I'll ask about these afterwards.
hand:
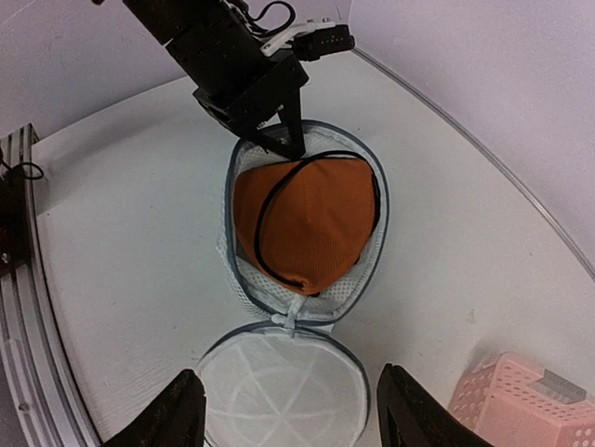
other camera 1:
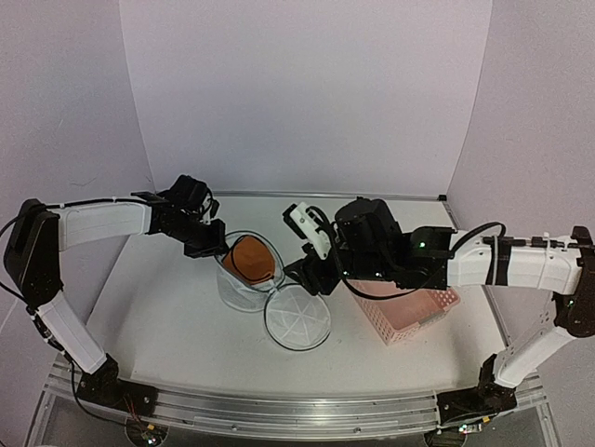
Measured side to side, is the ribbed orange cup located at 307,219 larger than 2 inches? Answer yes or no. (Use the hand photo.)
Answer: Yes
